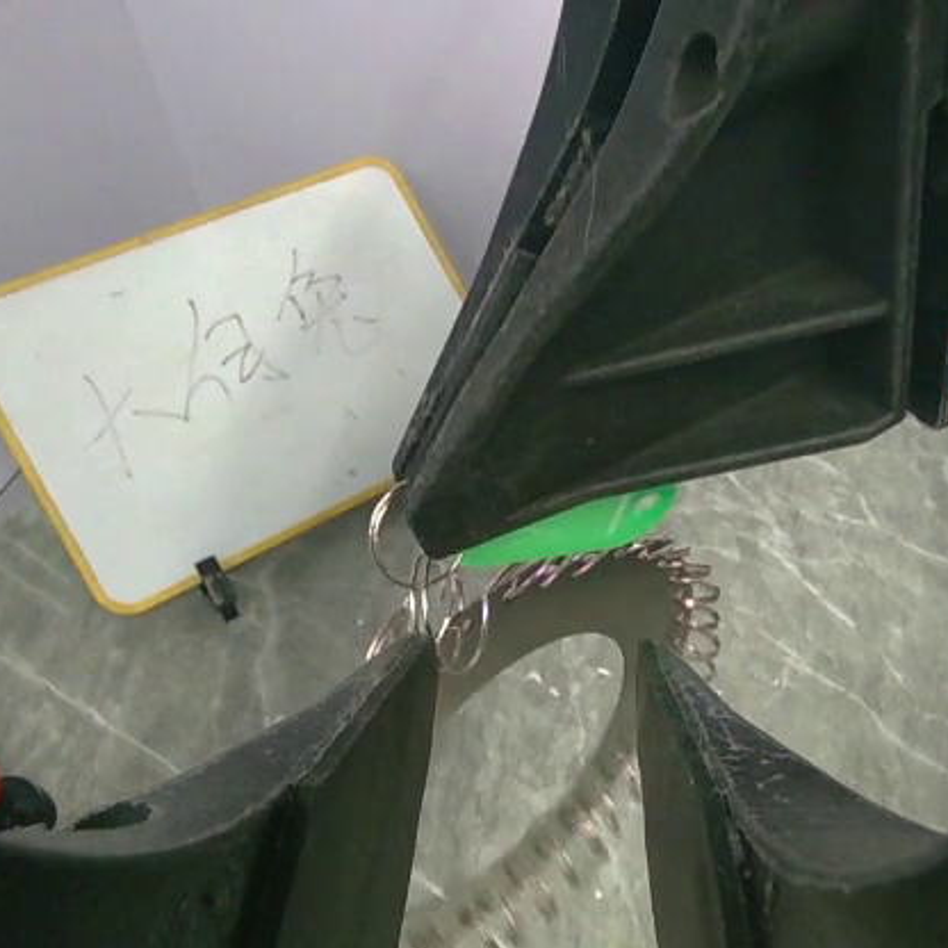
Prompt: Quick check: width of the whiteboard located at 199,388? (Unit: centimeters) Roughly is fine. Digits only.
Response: 21

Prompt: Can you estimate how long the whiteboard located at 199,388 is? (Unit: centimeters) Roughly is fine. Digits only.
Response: 30

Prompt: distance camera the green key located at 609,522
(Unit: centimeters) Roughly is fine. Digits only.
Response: 17

